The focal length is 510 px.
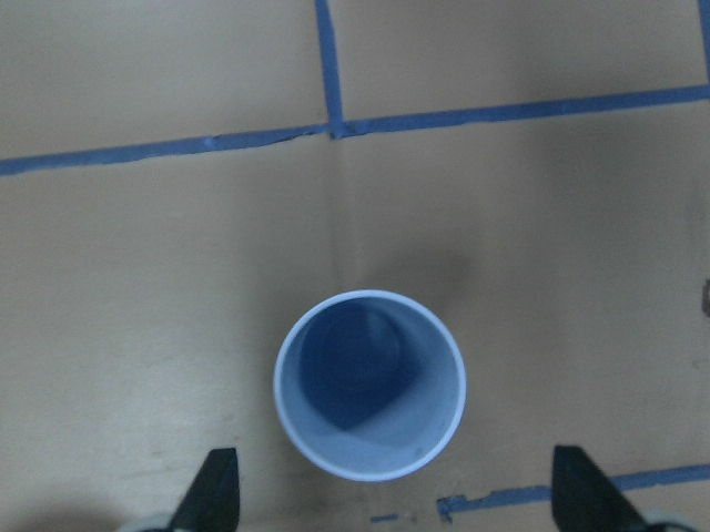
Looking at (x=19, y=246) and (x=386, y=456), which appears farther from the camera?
(x=19, y=246)

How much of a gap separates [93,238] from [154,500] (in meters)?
0.162

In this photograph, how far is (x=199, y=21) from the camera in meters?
0.313

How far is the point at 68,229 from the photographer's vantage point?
310mm

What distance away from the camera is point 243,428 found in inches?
12.24

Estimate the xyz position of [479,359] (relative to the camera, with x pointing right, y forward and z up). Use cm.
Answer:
(7.3, 31.5, -5.8)

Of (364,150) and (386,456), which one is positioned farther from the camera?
(364,150)

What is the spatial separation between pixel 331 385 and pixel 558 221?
0.563 feet

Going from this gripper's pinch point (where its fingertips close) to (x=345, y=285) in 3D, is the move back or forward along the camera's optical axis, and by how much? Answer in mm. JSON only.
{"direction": "forward", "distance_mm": 153}

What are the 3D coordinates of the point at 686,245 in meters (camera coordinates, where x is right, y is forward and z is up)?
(0.203, 0.319, 0.012)

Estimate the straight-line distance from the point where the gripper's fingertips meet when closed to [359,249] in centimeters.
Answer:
16.8

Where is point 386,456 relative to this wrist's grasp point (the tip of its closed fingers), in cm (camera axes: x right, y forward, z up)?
(0.0, 6.3, -2.5)

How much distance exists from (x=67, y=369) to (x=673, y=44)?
0.425 metres

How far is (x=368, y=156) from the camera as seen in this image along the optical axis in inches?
12.39

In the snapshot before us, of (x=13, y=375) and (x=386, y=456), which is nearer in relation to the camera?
(x=386, y=456)

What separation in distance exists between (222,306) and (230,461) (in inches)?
7.27

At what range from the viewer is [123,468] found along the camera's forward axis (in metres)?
0.309

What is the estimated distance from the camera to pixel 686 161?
12.59 inches

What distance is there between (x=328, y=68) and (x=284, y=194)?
82 mm

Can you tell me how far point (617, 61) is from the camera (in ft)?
1.048

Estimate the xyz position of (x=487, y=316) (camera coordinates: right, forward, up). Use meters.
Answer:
(0.078, 0.315, -0.031)

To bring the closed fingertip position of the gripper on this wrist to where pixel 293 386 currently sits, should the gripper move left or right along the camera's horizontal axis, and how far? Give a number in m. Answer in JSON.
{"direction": "left", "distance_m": 0.042}

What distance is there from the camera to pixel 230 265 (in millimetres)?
312

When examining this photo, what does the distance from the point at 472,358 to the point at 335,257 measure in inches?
4.09

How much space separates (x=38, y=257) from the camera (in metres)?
0.309
